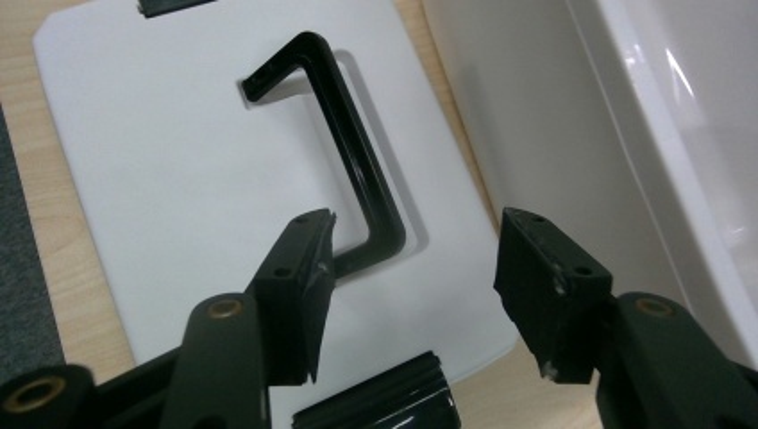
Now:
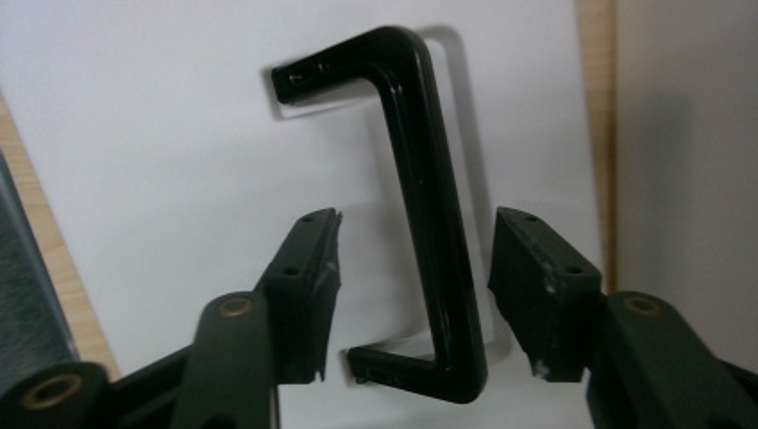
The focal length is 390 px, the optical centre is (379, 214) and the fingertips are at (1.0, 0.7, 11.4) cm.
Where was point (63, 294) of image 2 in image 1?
[56, 293]
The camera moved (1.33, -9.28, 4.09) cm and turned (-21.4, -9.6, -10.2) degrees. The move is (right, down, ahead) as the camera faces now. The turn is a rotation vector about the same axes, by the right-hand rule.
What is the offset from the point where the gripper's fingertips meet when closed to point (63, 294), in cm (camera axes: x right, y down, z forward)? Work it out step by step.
In image 1: (56, 293)
Lens distortion: small
Corrected for the turn = (56, 293) rotated by (21.4, 9.6, 10.2) degrees = (153, 97)
Shift in y = 97 - 294 = -197 px
Pixels from centre = 97 - 214 = -117 px
Depth = (focal length * move down - pixels from centre * move ahead) / shift = (390 * (-9.28) - (-117) * 4.09) / (-197) = (-3619.2 - (-478.53)) / (-197) = -3140.67 / (-197) = 15.9 cm
Right of the camera ≈ -13.1 cm
Down from the camera ≈ 3.3 cm
Offset = (right, down, depth) - fingertips = (-13.1, 3.3, 15.9) - (1.0, 0.7, 11.4) = (-14.1, 2.6, 4.5) cm
Between the fingers? no
